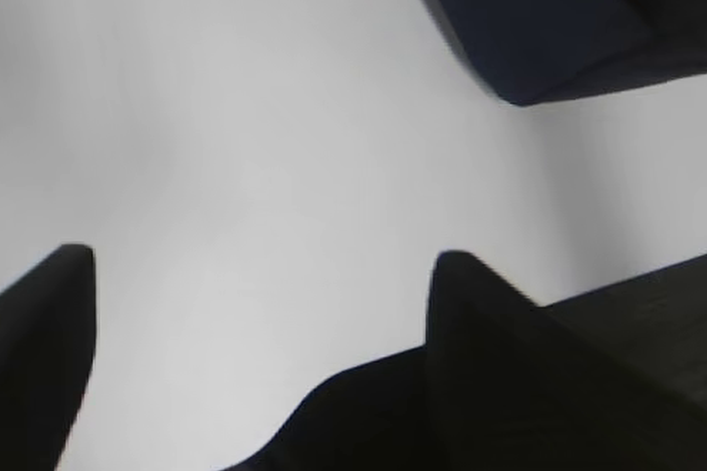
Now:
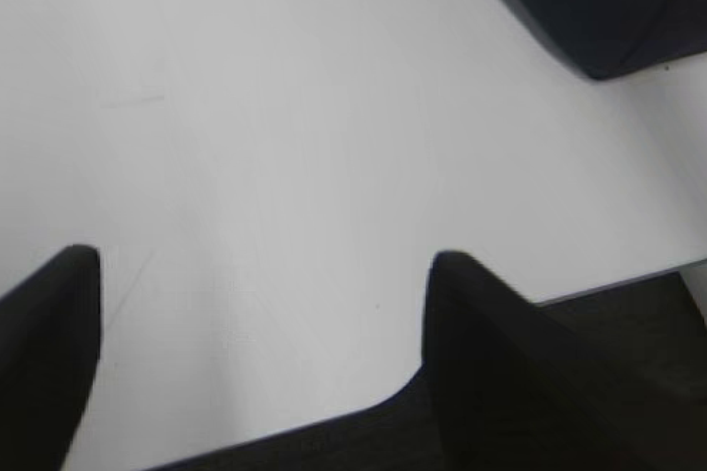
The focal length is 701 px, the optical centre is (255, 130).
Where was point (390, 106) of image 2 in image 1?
[259, 220]
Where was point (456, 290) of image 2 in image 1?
on the gripper
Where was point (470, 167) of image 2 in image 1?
[340, 284]
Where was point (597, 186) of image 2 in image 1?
hidden
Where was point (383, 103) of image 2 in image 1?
[252, 217]
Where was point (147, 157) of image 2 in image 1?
out of view
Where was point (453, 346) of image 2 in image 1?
on the gripper
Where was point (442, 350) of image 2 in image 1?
on the gripper
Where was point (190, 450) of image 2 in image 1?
out of view
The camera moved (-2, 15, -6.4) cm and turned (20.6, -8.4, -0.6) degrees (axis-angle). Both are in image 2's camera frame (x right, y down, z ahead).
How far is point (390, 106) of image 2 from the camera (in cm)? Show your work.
Same point in image 1: (259, 220)
Lens distortion: small
Without the rotation = (259, 220) rotated by (-20.6, 8.4, 0.6) degrees = (368, 506)
Parallax in y = 506 - 106 = 400 px
Pixels from centre = 506 - 130 = 376 px
Depth = (focal length * move down - pixels from centre * move ahead) / parallax = (701 * 15 - 376 * (-6.4)) / 400 = (10515 - (-2406.4)) / 400 = 12921.4 / 400 = 32.3 cm
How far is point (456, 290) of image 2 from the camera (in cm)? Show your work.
Same point in image 1: it moves with the camera, so can't triangulate
Estimated depth: about 10.5 cm
